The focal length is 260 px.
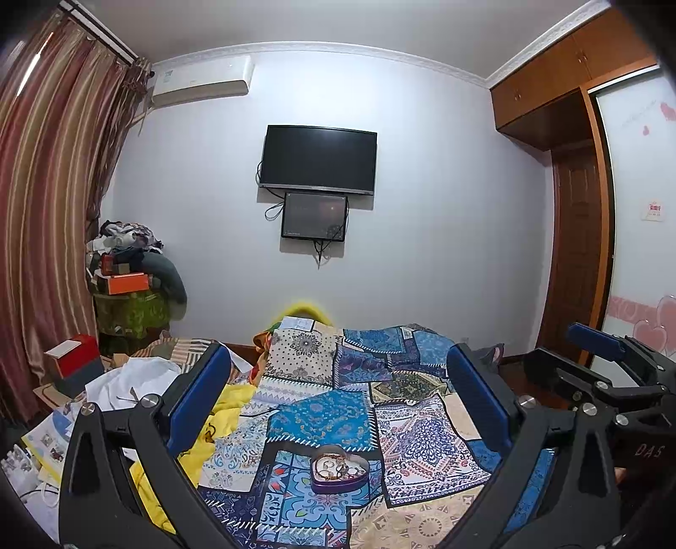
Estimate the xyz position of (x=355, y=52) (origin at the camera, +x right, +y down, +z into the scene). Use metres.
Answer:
(0.135, -1.737, 1.509)

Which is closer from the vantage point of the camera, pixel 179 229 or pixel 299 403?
pixel 299 403

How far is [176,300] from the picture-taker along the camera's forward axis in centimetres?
159.5

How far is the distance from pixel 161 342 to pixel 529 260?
2697 mm

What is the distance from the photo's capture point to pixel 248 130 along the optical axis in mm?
1544

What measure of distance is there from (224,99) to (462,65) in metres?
1.959

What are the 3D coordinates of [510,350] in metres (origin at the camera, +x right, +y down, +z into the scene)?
(1.574, 0.722, 1.933)

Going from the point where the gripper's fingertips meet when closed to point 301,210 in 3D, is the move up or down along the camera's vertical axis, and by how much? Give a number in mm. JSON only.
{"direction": "up", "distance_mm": 420}

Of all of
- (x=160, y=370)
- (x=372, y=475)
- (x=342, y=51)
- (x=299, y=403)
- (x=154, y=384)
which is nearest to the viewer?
(x=372, y=475)

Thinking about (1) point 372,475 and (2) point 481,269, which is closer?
(1) point 372,475

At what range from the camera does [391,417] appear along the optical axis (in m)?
0.512

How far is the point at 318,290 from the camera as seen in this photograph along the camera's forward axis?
171.7 centimetres

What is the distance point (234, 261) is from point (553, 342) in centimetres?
263.9

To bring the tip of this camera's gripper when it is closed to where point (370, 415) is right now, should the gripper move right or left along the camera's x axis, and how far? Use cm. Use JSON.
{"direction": "right", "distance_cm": 7.0}

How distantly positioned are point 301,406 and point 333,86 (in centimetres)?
194.9

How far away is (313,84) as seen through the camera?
1.531m

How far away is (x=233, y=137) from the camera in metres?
1.542

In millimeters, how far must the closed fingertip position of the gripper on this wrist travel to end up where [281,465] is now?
379

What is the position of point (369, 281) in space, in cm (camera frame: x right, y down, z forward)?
(20.5, 6.4, 173.4)

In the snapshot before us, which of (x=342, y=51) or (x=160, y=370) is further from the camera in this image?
(x=342, y=51)

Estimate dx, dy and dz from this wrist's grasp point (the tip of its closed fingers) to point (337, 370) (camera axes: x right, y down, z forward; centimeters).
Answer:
(-0.4, 29.4, 70.0)

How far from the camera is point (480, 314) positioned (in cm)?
184.2

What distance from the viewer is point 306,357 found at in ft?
2.662

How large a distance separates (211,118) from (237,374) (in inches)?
68.31

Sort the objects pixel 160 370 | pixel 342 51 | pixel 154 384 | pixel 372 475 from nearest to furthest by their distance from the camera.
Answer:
pixel 372 475, pixel 154 384, pixel 160 370, pixel 342 51

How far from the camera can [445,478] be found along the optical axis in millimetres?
286

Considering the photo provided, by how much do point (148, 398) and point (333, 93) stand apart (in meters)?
1.999
